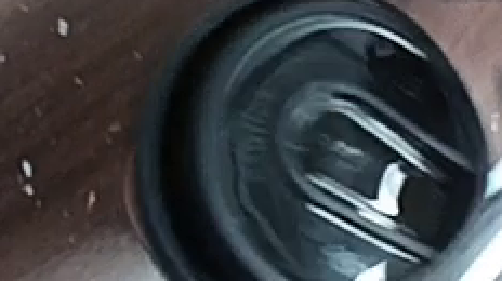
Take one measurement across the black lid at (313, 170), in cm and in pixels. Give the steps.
True size ≈ 7.3 cm
Edges: (157, 94), (453, 238)
Size in the image = √((453 - 157)² + (238 - 94)²) = 329 px
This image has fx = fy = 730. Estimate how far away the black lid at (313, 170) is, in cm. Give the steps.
Depth = focal length · true size / size in the image = 730 · 7.3 / 329 = 16.2 cm
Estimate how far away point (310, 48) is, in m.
0.154
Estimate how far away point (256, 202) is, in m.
0.141
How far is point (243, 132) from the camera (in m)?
0.144
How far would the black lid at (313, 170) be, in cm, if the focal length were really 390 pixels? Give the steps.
Depth = focal length · true size / size in the image = 390 · 7.3 / 329 = 8.7 cm
